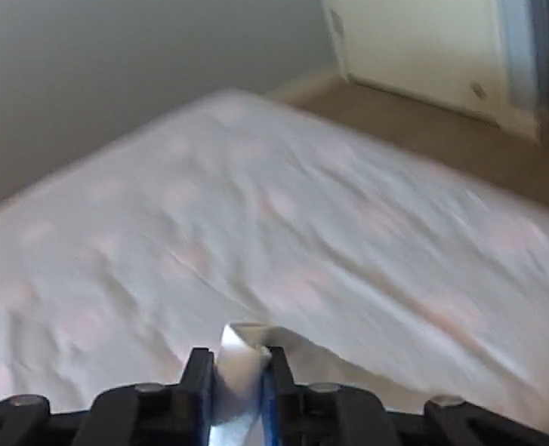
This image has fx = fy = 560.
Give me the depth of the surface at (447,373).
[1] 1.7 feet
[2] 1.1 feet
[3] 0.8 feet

1

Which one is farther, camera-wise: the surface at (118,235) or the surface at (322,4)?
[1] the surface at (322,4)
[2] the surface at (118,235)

1

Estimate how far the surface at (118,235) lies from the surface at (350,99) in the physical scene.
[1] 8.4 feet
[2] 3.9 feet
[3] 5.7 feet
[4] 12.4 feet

3

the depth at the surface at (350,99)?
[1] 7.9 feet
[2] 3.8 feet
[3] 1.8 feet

1

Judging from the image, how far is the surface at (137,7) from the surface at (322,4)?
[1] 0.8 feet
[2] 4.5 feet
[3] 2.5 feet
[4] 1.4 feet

3

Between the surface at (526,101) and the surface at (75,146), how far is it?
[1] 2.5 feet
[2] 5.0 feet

2

